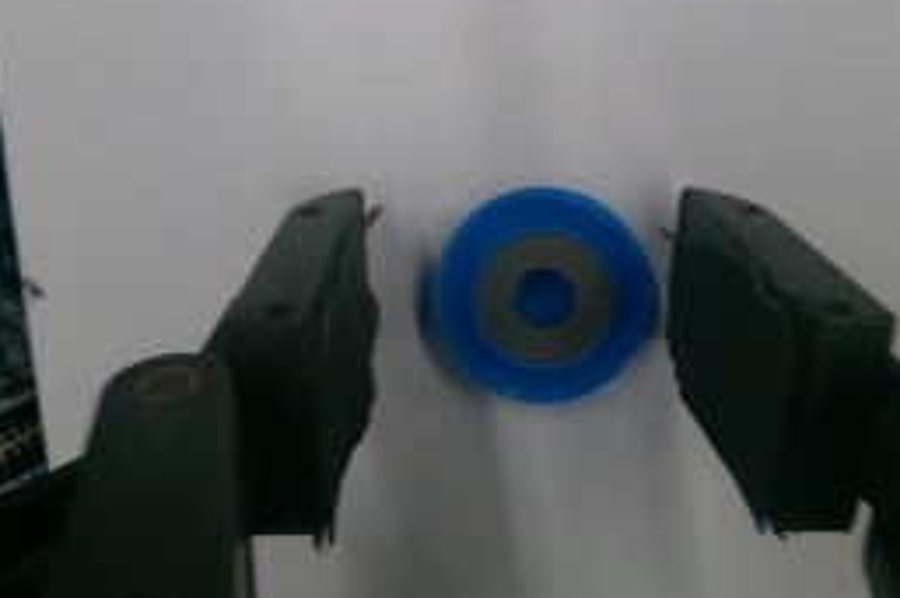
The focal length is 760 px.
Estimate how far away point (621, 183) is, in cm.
11.0
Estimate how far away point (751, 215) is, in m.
0.09
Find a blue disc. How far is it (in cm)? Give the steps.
Pixel: (544, 281)
Endpoints: (466, 219), (617, 370)
Size in the image = √((617 - 466)² + (370 - 219)²) = 214 px
Physical size ≈ 2.9 cm
Depth = focal length · physical size / size in the image = 760 · 2.9 / 214 = 10.3 cm
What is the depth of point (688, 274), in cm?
9.1
